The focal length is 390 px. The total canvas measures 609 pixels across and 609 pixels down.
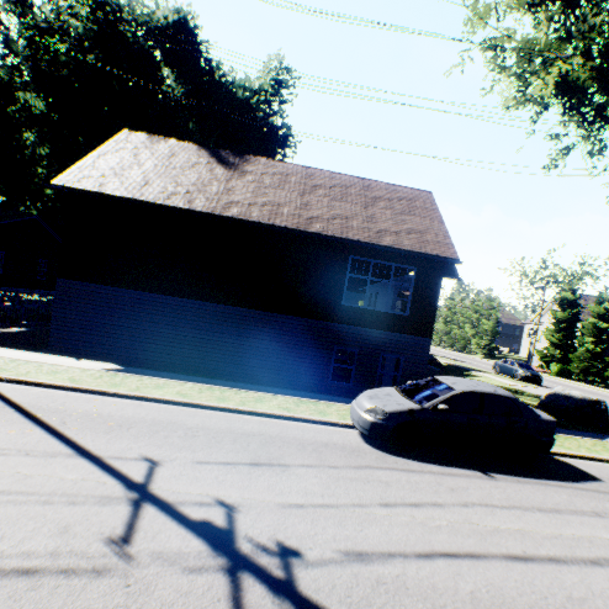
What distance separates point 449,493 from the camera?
6479 mm

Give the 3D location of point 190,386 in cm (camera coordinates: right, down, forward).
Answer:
(-324, 238, 1136)

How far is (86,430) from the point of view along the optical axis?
280 inches

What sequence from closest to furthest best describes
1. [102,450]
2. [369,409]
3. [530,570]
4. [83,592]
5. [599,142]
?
[83,592], [530,570], [102,450], [369,409], [599,142]

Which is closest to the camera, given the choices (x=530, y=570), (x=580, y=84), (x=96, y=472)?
(x=530, y=570)

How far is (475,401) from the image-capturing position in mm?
8794

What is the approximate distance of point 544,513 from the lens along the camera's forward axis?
6.19m

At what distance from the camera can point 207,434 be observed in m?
7.82

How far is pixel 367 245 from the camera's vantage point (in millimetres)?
16074

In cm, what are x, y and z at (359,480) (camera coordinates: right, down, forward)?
(95, 305, 655)

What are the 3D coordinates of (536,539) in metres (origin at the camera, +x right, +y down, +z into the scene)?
(3.38, 3.41, 5.27)

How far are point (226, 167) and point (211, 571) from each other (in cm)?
1862

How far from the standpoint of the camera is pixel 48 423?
723 cm

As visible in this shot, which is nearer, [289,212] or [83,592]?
[83,592]

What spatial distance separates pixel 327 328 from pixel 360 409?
7.50m

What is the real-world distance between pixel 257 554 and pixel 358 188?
1882cm

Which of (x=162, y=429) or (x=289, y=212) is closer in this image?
(x=162, y=429)

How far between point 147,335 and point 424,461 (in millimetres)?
12119

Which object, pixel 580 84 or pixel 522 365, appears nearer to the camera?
pixel 580 84

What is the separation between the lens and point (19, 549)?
12.4 feet

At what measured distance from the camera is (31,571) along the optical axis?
11.5ft

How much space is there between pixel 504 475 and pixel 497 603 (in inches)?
183

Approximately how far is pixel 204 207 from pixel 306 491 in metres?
13.0
